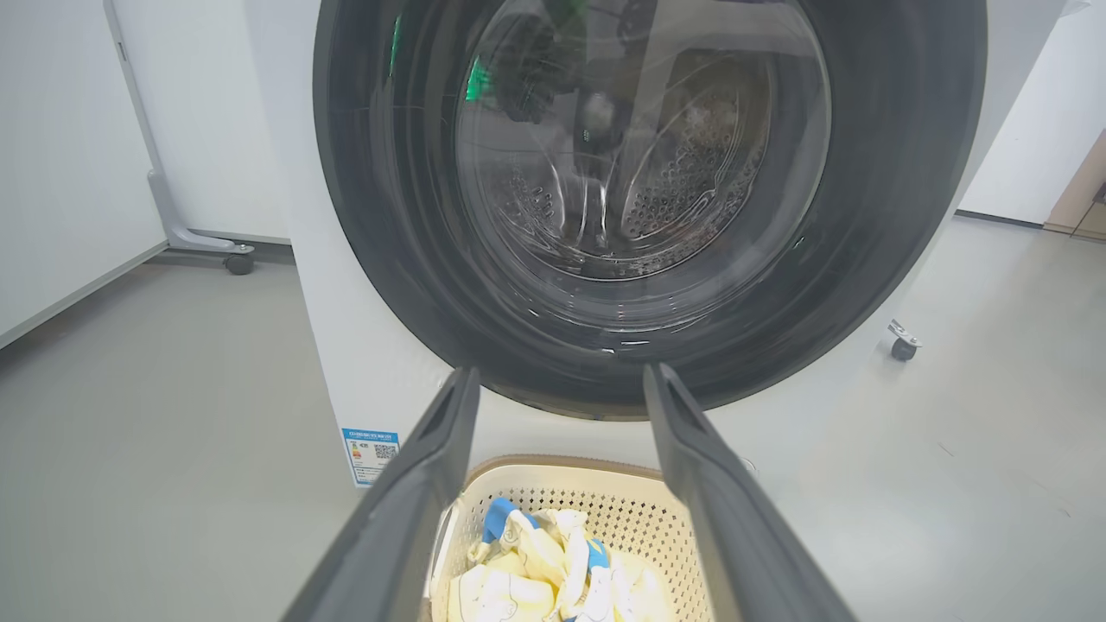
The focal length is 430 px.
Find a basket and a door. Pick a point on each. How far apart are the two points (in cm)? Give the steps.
Basket: pixel (553, 485), depth ≈ 47.3 cm
Door: pixel (889, 173), depth ≈ 29.5 cm
Difference across the image ≈ 37.7 cm
Depth difference = 47.3 - 29.5 = 17.8 cm
Straight-line distance = √(difference across the image² + depth difference²) = √(37.7² + 17.8²) = 41.7 cm
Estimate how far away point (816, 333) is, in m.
0.356
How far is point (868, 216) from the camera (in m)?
0.311
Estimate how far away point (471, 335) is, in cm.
37.0
